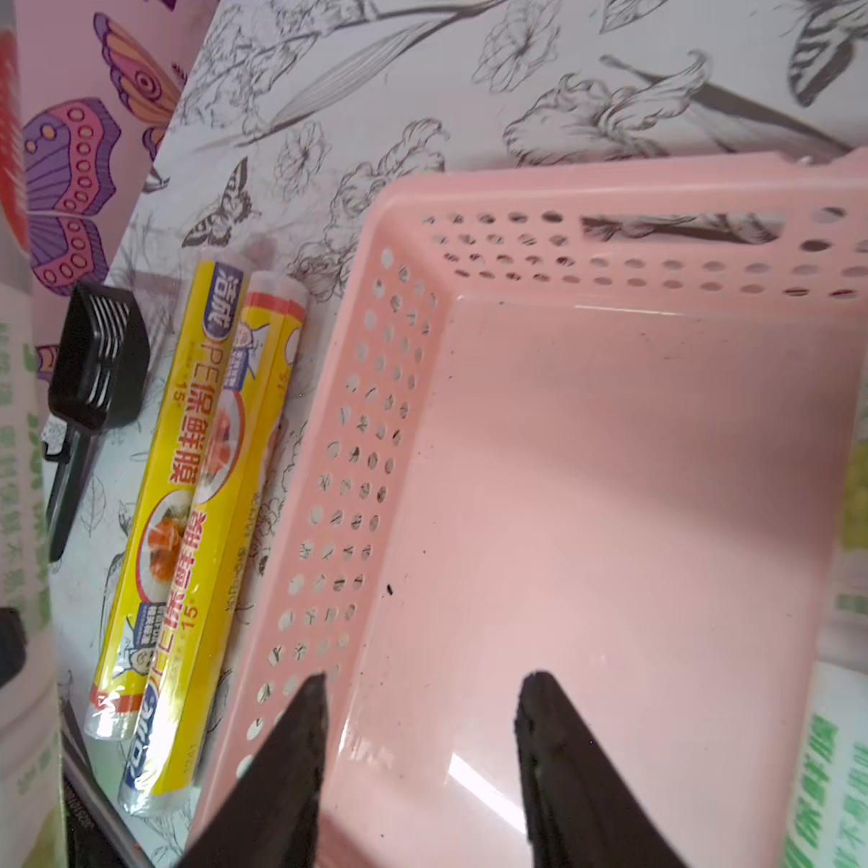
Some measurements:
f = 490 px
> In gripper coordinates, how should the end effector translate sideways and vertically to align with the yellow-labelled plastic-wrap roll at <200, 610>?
The gripper should go 5.3 in left and 5.1 in down.
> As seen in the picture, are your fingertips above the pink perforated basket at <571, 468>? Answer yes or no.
No.
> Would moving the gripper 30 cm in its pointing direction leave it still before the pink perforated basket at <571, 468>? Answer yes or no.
No
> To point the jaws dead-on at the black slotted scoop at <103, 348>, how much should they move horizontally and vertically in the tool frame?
Aligning the claw with the black slotted scoop at <103, 348> in the end effector's frame takes 10.9 in left and 1.6 in down.
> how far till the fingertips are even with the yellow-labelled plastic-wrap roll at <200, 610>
5.8 in in the pointing direction.
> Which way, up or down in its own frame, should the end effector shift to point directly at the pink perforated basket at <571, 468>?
In gripper coordinates, the vertical direction toward the pink perforated basket at <571, 468> is down.
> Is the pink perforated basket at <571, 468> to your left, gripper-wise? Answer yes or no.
No
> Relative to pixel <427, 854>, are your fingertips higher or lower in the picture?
In the picture, the fingertips appear higher than pixel <427, 854>.
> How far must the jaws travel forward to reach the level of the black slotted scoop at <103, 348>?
13.1 in ahead.
